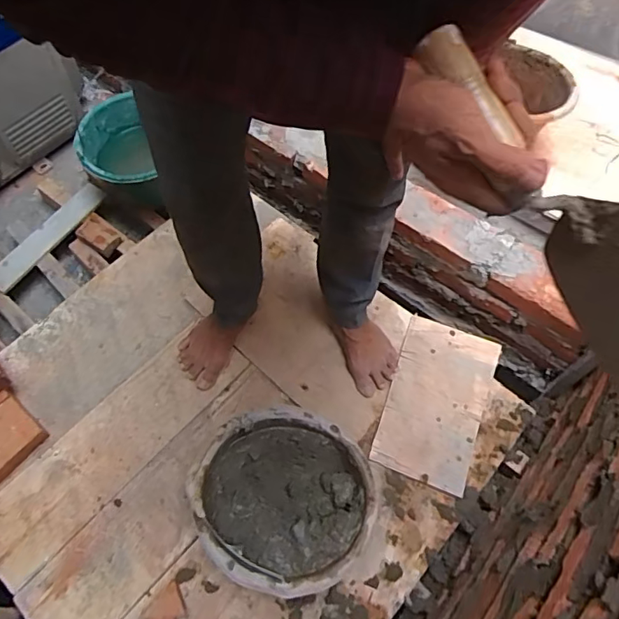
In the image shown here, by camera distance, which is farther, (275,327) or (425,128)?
(275,327)

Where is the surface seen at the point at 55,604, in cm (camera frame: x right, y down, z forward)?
(-39.6, 45.6, 79.5)

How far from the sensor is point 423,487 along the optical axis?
0.925m

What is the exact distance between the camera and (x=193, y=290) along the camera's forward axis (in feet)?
3.428

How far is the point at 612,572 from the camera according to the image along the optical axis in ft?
1.514

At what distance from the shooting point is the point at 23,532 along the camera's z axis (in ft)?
2.717

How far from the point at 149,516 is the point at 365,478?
377 millimetres

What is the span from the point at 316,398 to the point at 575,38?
1.158m

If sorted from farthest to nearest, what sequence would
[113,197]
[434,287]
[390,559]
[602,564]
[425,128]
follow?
[113,197] → [434,287] → [390,559] → [602,564] → [425,128]

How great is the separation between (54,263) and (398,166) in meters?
0.840

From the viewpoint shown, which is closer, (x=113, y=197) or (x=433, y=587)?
(x=433, y=587)

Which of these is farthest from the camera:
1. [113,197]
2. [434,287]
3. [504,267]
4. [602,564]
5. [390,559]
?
[113,197]

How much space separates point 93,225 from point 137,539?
0.654m

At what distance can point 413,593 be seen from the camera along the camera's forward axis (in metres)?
0.867

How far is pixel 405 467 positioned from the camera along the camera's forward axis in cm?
93.5

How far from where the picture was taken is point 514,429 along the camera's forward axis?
98.3cm

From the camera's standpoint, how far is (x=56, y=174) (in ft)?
3.937

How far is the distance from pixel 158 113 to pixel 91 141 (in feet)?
2.064

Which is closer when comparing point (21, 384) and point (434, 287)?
point (21, 384)

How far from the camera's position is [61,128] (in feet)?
4.005

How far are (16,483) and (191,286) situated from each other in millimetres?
471

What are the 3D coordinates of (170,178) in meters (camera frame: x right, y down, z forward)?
(-0.163, -0.154, 0.571)

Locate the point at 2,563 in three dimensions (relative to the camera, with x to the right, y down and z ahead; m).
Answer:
(-0.494, 0.406, 0.808)
